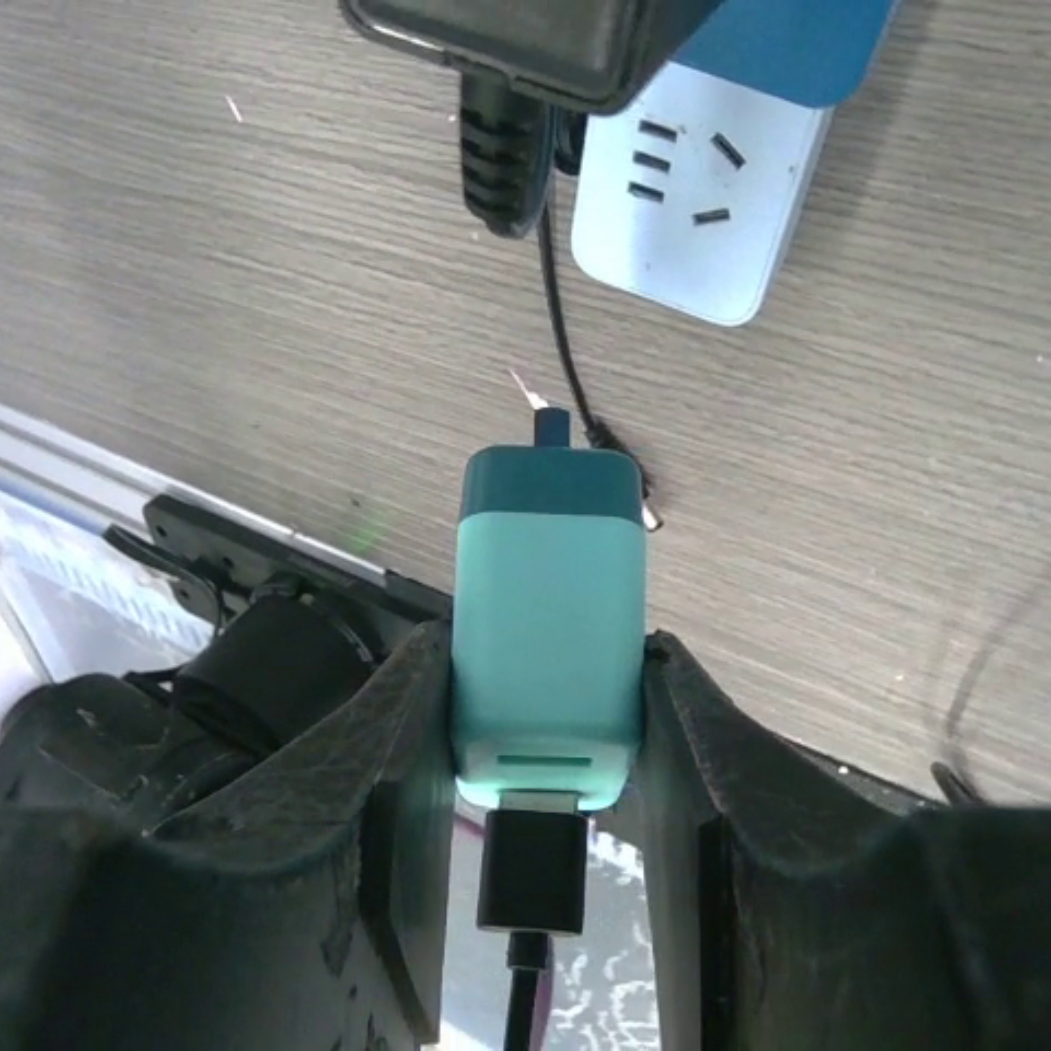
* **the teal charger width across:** 2.6 cm
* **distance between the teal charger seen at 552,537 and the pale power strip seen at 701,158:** 9.1 cm
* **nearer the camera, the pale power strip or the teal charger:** the teal charger
